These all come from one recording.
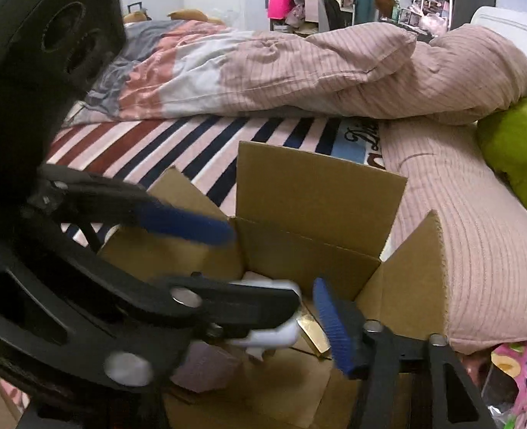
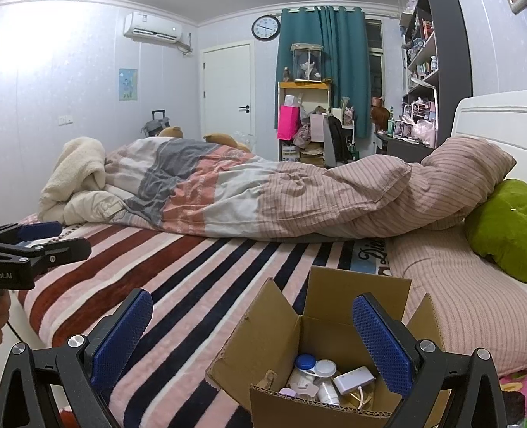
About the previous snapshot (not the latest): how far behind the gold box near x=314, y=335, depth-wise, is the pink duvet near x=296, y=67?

approx. 187 mm

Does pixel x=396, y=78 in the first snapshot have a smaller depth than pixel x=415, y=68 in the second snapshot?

yes

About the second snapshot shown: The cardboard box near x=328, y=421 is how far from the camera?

approx. 112 mm

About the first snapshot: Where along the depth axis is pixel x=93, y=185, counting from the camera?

approx. 93 mm

